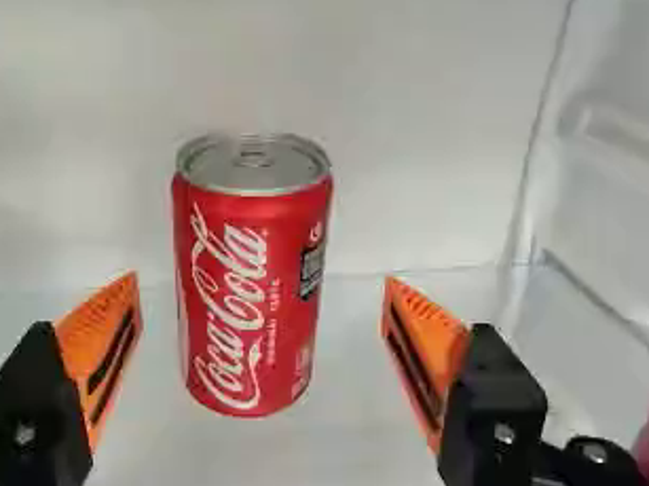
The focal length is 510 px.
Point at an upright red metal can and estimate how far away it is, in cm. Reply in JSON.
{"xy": [250, 277], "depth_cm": 16.9}
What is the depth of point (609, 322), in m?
0.27
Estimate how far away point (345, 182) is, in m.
0.29
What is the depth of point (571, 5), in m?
0.26
